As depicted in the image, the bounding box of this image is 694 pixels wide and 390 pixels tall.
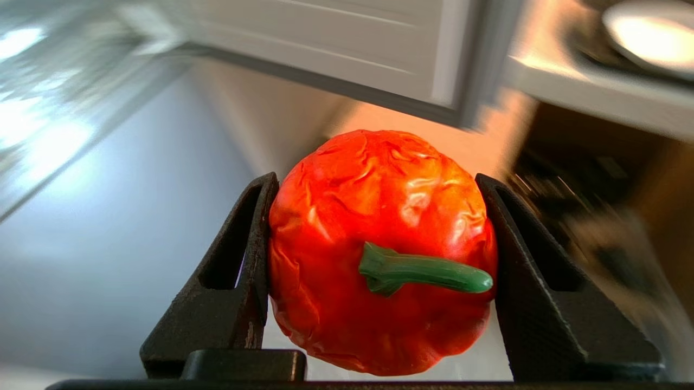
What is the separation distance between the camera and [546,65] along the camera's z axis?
39.8 centimetres

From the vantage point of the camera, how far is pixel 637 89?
1.190ft

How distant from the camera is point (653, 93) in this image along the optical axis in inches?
14.06
